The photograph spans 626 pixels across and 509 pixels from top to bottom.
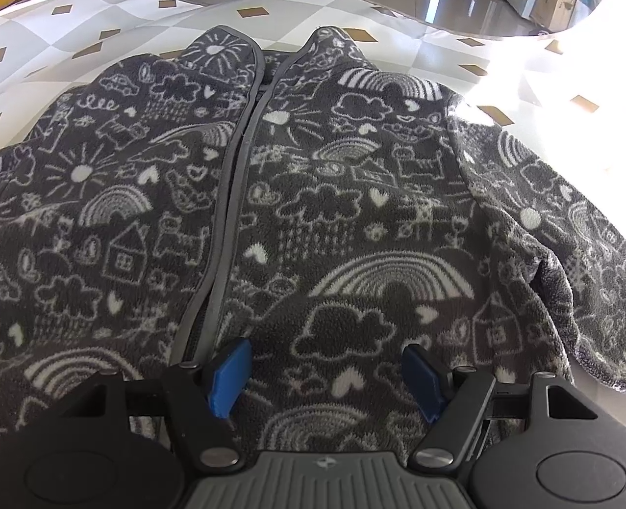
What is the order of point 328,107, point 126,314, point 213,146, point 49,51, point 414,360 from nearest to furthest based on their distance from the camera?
point 414,360
point 126,314
point 213,146
point 328,107
point 49,51

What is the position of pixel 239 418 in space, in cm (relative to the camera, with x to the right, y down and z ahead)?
(-2.9, 6.4, 13.1)

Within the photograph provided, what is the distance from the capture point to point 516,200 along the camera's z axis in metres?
0.215

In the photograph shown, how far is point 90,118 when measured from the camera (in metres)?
0.216

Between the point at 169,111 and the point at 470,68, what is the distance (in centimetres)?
41.8

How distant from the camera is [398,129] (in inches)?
9.72

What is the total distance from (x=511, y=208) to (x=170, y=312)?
20.7cm

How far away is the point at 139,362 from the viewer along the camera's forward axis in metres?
0.137

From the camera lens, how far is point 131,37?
1.334 ft

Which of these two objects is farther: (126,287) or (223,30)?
(223,30)

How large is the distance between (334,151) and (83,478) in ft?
0.722

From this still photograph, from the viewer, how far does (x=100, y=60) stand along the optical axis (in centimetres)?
35.3

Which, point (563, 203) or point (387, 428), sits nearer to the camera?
point (387, 428)

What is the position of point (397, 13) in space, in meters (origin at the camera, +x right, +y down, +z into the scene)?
(0.157, -0.461, 0.577)

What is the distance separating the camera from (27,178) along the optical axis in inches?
7.30

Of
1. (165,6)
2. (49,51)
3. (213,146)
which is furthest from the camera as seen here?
(165,6)

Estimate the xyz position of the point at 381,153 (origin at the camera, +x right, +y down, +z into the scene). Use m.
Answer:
(0.045, -0.067, 0.233)

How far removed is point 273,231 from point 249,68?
162mm

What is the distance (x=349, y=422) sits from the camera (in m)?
0.135

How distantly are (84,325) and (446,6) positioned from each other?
7.590ft

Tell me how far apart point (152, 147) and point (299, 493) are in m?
0.218

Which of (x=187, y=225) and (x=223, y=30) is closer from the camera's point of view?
(x=187, y=225)

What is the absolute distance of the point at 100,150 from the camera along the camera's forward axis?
20.6cm
